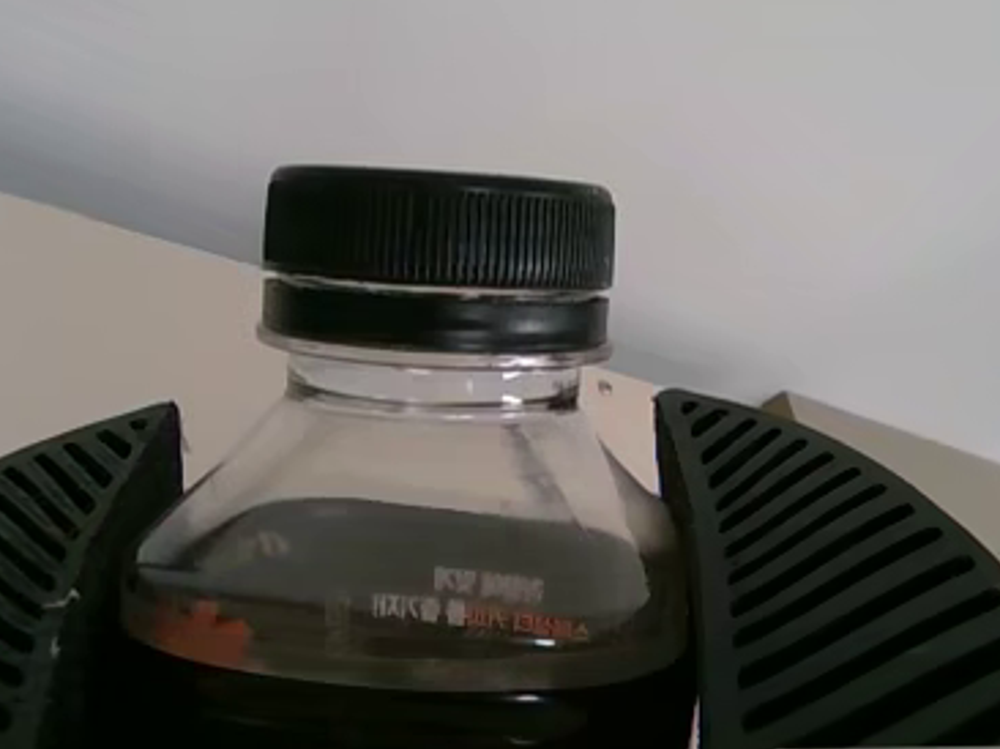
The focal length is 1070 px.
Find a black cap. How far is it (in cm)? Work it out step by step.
Position in the image: (474, 236)
Opposite edges: (433, 347), (443, 173)
Apparent size = √((443 − 433)² + (347 − 173)²) = 174 px
Physical size ≈ 1.6 cm
Depth = focal length × physical size ÷ apparent size = 1070 × 1.6 ÷ 174 = 9.8 cm
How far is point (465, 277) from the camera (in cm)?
10.1
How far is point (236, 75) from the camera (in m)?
0.616
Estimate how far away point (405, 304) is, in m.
0.101
